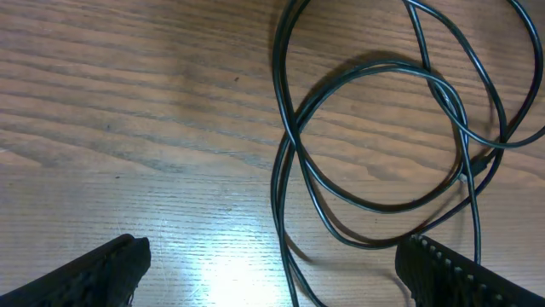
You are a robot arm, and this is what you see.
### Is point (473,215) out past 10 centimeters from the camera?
yes

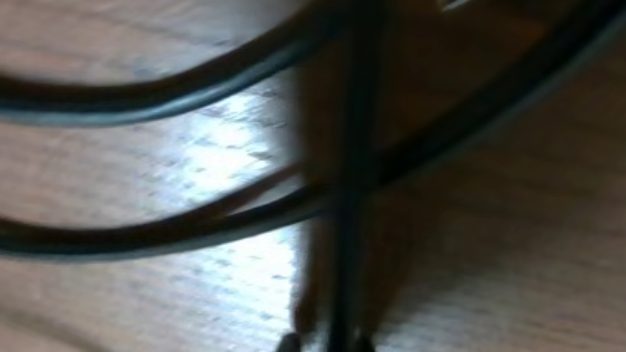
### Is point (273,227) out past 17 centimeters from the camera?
no

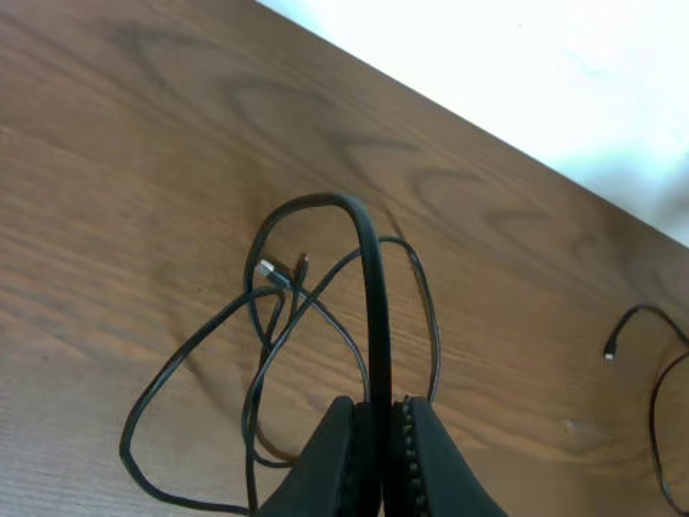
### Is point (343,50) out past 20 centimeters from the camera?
yes

